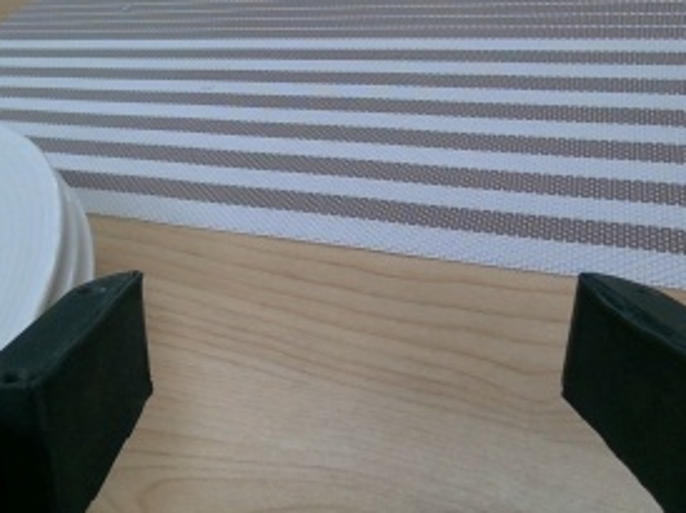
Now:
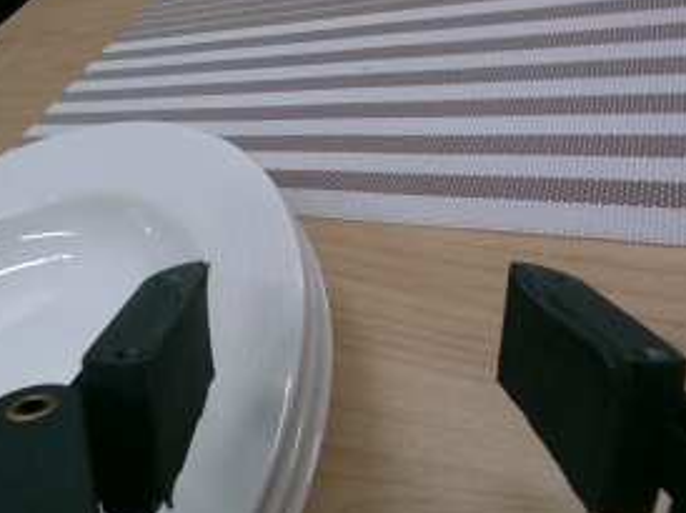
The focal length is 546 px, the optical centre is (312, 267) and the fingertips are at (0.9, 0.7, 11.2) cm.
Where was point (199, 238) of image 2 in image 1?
out of view
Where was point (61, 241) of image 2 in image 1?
out of view
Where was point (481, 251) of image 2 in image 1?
[286, 259]
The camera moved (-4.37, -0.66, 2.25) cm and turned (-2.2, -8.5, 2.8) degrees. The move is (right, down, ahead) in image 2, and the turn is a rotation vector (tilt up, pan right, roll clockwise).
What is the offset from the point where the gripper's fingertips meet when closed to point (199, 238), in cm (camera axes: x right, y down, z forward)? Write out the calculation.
In image 1: out of view, so can't triangulate
Estimated depth: about 16.0 cm
Right of the camera = (x - centre x) * depth / focal length = (199 - 312) * 16.0 / 546 = -3.3 cm
Down from the camera = (y - centre y) * depth / focal length = (238 - 267) * 16.0 / 546 = -0.8 cm
Offset = (right, down, depth) - fingertips = (-3.3, -0.8, 16.0) - (0.9, 0.7, 11.2) = (-4.2, -1.5, 4.8) cm
Between the fingers? no
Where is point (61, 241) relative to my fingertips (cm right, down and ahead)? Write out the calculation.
In image 1: out of view, so can't triangulate
Estimated depth: about 20.0 cm
Right of the camera = (x - centre x) * depth / focal length = (61 - 312) * 20.0 / 546 = -9.2 cm
Down from the camera = (y - centre y) * depth / focal length = (241 - 267) * 20.0 / 546 = -1.0 cm
Offset = (right, down, depth) - fingertips = (-9.2, -1.0, 20.0) - (0.9, 0.7, 11.2) = (-10.1, -1.7, 8.8) cm
Between the fingers? no
